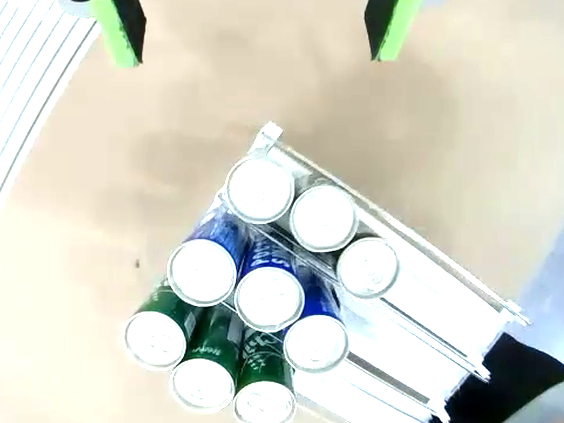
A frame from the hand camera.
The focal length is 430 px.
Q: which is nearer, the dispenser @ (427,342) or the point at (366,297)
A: point at (366,297)
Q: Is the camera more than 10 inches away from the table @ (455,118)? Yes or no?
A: Yes.
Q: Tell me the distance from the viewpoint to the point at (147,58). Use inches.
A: 16.6
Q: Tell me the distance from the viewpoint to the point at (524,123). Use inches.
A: 17.3
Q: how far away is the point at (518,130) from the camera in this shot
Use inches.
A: 17.4
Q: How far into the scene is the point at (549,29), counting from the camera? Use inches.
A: 16.7
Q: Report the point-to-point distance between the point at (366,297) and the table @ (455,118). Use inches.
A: 9.3
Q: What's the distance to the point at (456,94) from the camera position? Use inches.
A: 17.1
